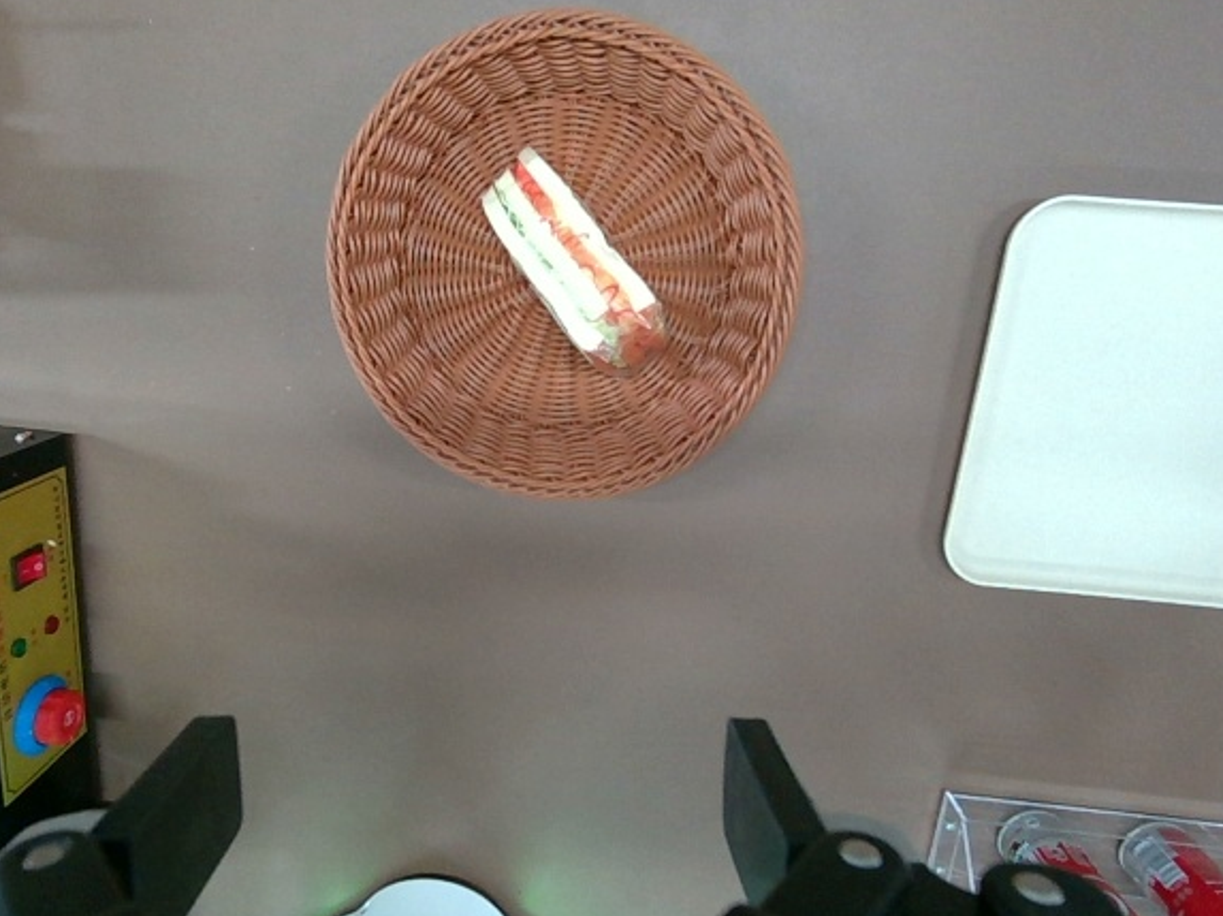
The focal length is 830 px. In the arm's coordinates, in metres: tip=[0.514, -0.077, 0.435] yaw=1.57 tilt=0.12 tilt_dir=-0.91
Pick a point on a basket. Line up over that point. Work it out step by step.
Basket: at (462, 357)
Going straight down, the gripper lands at: (588, 393)
Offset right in the image ≈ -0.088 m
Offset up in the image ≈ 0.026 m
Image right, in the arm's axes = (cos(yaw), sin(yaw)) = (cos(1.57), sin(1.57)) = (0.001, 1.000)
Image up, in the arm's axes = (-sin(yaw), cos(yaw)) = (-1.000, 0.001)
Move = offset right × image right + offset up × image up = -0.088 × (0.001, 1.000) + 0.026 × (-1.000, 0.001) = (-0.026, -0.088) m
Target = tip + move = (0.514, -0.077) + (-0.026, -0.088) = (0.488, -0.165) m
Length of the move = √((-0.026)² + (-0.088)²) = 0.092 m
Lined up before moving (within 0.02 m)? 0.092 ≥ 0.02, so no
